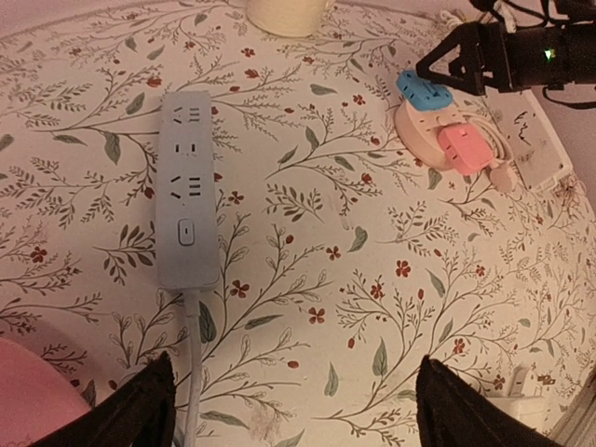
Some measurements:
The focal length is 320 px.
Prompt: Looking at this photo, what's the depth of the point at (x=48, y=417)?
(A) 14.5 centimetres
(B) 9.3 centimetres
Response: (A) 14.5 centimetres

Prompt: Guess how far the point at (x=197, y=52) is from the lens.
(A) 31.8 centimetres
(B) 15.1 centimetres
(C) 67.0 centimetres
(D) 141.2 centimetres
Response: (A) 31.8 centimetres

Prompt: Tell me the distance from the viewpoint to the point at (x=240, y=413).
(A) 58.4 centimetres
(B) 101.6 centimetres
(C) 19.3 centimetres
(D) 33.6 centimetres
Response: (C) 19.3 centimetres

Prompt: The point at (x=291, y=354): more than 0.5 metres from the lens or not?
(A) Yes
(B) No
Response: (B) No

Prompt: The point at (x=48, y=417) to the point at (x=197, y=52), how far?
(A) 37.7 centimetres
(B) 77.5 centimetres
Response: (A) 37.7 centimetres

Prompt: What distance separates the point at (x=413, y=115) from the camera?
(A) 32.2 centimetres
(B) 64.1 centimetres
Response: (A) 32.2 centimetres

